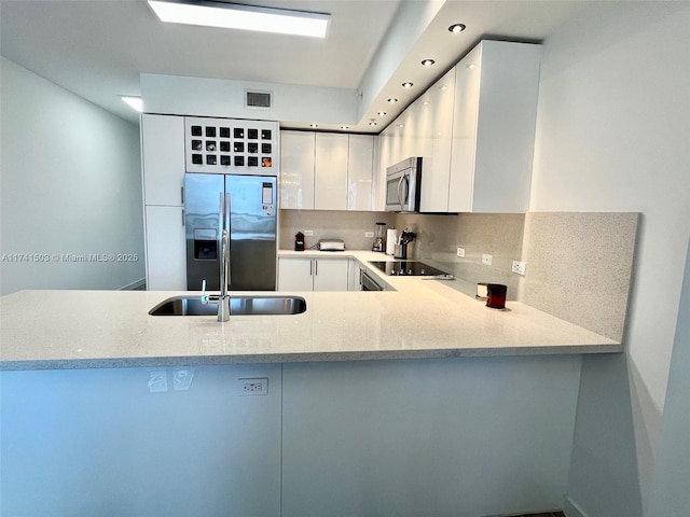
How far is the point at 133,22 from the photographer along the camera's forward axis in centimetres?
240

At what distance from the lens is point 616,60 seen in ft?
4.54

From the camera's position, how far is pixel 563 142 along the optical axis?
1.65 meters

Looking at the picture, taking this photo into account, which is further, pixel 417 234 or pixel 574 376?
pixel 417 234

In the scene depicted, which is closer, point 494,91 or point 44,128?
point 494,91

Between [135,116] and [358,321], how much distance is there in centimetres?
533

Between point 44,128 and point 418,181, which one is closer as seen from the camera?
point 418,181

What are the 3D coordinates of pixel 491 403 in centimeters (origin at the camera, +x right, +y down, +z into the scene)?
(62, 62, 146)

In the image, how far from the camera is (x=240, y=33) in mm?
2498

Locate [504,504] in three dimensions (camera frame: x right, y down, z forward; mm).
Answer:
(714, 1106, 1544)

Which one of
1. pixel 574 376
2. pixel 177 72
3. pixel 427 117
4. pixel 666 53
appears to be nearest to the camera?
pixel 666 53

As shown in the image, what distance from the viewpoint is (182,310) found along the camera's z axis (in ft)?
6.18

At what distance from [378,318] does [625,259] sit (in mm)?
981

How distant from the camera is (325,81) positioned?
342 centimetres

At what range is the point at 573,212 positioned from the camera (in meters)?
1.57

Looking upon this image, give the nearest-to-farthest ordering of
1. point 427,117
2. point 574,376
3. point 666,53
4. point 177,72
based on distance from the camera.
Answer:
point 666,53, point 574,376, point 427,117, point 177,72

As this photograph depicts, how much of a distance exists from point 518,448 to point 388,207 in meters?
2.11

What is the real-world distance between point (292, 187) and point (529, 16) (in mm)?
2807

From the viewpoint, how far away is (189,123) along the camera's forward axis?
3432mm

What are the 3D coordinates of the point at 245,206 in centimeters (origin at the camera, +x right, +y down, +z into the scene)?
(-102, -53, 351)

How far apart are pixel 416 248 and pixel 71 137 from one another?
4236 mm

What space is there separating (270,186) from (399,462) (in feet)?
9.27

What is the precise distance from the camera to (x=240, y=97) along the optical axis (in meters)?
3.48
